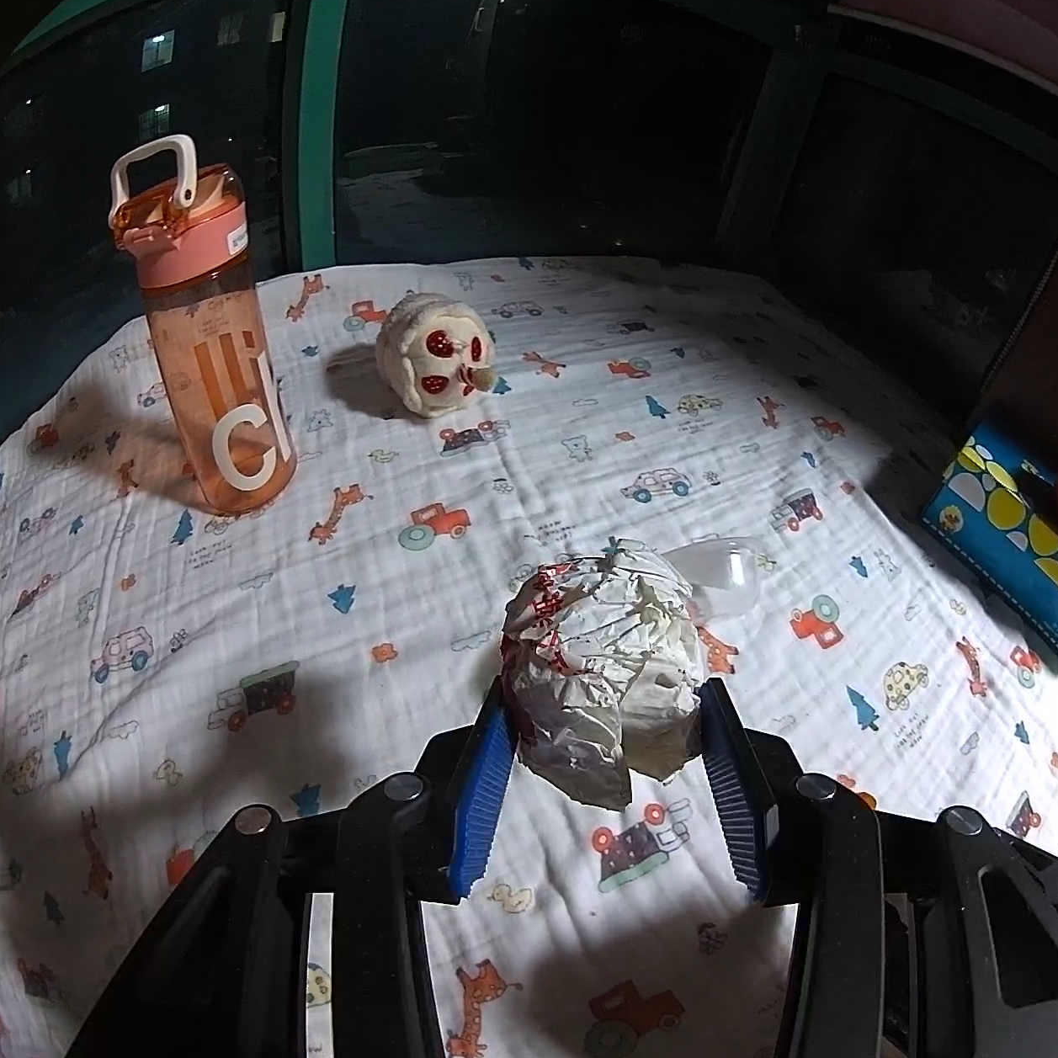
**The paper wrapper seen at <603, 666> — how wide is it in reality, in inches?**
1.8 in

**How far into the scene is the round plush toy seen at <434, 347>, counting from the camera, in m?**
0.313 m

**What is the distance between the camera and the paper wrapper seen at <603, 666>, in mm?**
111 mm

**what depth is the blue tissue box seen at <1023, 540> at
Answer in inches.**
12.2 in

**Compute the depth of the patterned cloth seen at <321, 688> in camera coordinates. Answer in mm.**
223 mm

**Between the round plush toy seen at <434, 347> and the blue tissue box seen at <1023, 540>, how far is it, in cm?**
46.1 cm

